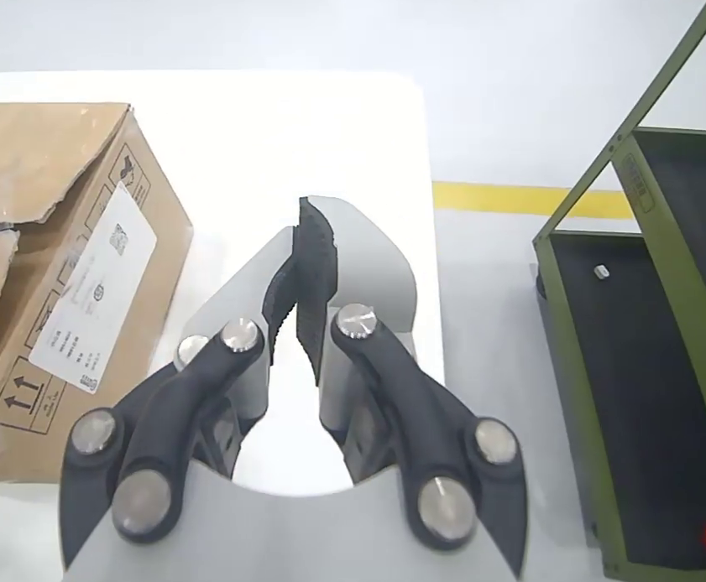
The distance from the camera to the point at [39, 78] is 50.9 cm.
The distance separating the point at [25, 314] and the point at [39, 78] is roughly 54.5 cm.
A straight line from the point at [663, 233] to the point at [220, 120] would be 66.0 cm long.
